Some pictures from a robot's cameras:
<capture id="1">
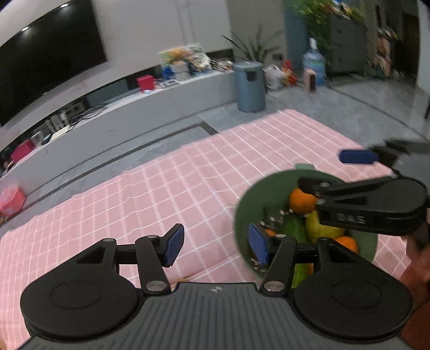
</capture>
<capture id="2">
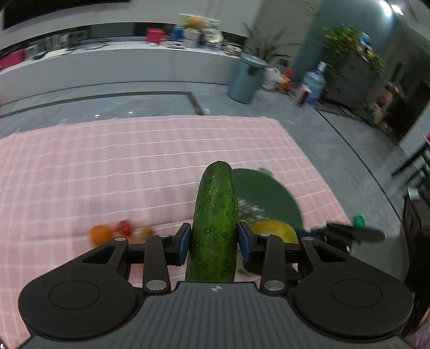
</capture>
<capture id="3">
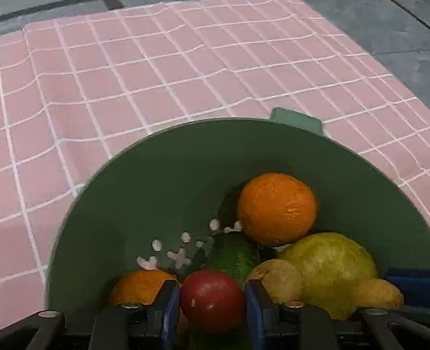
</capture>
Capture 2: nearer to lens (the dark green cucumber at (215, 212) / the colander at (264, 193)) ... The dark green cucumber
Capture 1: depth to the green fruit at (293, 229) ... 25.1 centimetres
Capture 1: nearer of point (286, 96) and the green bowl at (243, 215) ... The green bowl at (243, 215)
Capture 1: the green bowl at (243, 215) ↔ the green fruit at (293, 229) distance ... 7.1 centimetres
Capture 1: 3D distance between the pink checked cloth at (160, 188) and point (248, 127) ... 30.6 centimetres
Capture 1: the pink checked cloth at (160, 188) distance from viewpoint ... 42.3 centimetres
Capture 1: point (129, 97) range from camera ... 151.9 centimetres
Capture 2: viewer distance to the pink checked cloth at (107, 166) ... 39.0 centimetres
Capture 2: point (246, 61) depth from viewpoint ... 134.3 centimetres
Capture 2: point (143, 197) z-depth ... 37.1 centimetres
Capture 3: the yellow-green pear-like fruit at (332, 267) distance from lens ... 18.1 centimetres
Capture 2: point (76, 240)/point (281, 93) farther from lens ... Point (281, 93)
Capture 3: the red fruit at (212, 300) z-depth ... 13.3 centimetres
